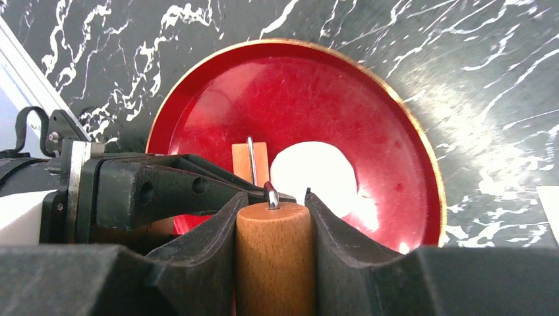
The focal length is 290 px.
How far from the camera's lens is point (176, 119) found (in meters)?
0.313

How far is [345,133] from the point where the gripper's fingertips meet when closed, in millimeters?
130

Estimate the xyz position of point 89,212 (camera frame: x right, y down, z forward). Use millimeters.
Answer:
(-63, 17, 93)

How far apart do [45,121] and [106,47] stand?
0.481 feet

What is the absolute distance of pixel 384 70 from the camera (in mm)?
234

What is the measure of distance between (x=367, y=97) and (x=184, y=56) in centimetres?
19.7

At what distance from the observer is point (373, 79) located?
222mm

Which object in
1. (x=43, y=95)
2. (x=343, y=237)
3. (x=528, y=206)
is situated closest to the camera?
(x=343, y=237)

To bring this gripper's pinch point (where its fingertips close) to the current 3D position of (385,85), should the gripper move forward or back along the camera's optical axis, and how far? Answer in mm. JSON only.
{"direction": "forward", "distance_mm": 70}

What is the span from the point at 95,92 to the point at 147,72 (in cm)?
9.6

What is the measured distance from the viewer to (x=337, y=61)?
23.5 cm

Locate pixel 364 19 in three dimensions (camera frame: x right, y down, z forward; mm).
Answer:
(70, -116, 233)

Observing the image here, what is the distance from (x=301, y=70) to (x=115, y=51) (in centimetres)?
24.1

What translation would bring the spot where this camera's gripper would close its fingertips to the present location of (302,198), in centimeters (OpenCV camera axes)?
(3.0, 1.9, 12.7)

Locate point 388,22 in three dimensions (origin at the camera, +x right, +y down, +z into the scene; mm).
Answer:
(87, -111, 227)

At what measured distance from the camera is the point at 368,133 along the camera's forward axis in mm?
246

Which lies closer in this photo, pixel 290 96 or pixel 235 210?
pixel 235 210

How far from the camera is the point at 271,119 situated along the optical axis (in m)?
0.278

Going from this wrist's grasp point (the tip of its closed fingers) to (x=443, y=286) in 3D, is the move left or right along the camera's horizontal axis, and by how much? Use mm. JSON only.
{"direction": "right", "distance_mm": 26}

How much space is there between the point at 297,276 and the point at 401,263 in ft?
0.202

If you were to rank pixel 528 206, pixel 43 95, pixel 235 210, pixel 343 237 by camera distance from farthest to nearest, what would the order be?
pixel 43 95, pixel 528 206, pixel 235 210, pixel 343 237

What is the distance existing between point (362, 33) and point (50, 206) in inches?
9.30

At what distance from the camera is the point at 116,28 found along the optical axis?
0.335 metres

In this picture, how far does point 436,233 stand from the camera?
23.2 centimetres

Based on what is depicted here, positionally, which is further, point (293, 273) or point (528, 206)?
point (528, 206)

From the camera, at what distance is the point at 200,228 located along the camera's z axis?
0.306 ft
